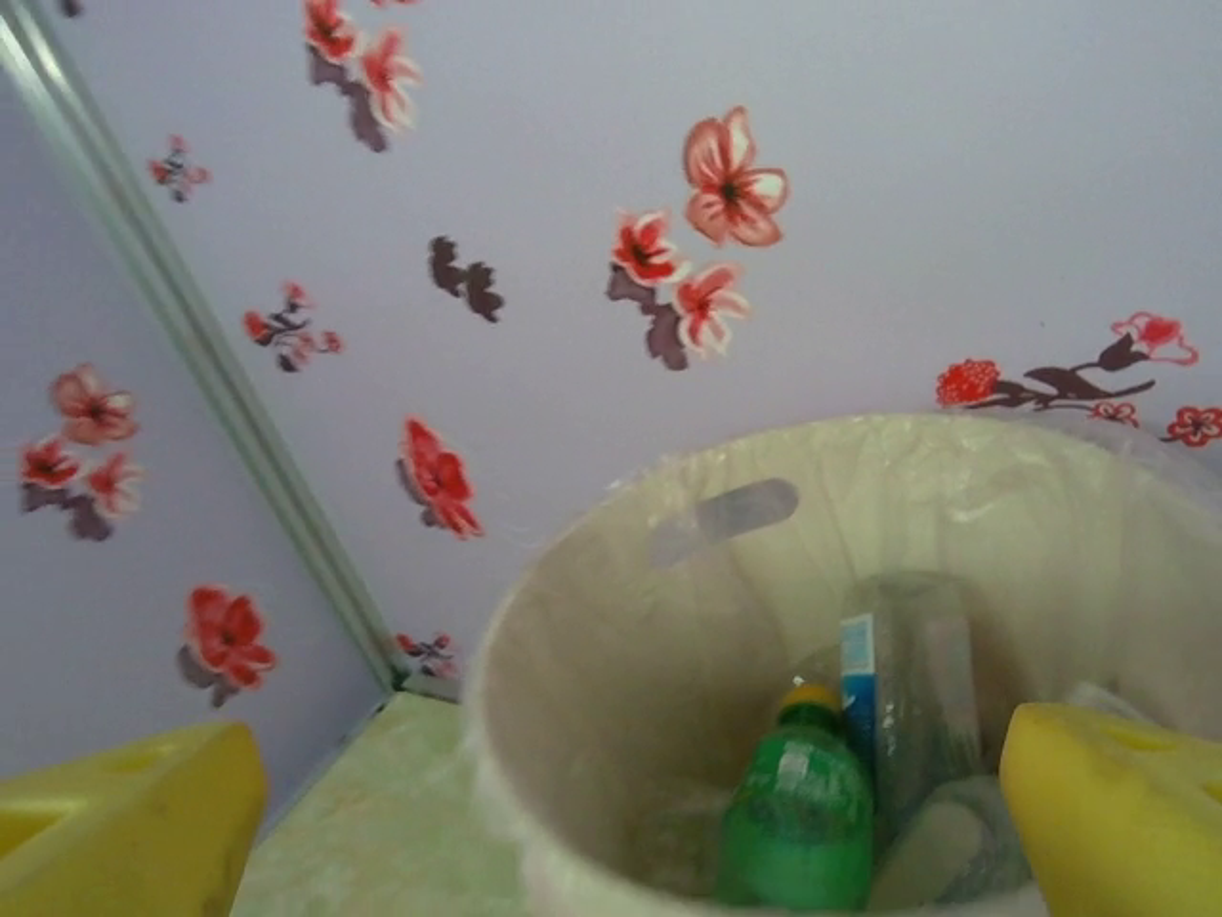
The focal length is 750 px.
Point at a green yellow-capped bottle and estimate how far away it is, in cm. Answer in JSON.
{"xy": [799, 826], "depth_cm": 29.2}
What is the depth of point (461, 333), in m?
0.532
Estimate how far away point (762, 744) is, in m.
0.326
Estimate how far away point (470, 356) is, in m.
0.539
